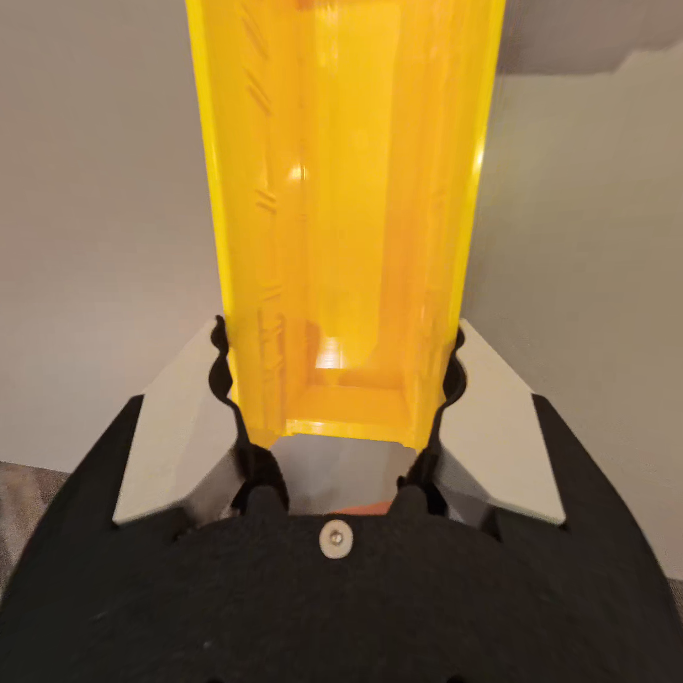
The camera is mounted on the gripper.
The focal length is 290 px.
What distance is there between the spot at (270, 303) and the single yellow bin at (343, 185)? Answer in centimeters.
Around 10 cm.
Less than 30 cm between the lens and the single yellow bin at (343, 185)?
yes
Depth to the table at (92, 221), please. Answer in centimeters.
Maybe 31 cm.
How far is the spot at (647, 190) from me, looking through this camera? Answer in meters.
0.24 m from the camera.
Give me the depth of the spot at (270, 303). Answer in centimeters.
Maybe 17 cm.
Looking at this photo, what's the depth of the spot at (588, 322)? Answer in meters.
0.27 m.
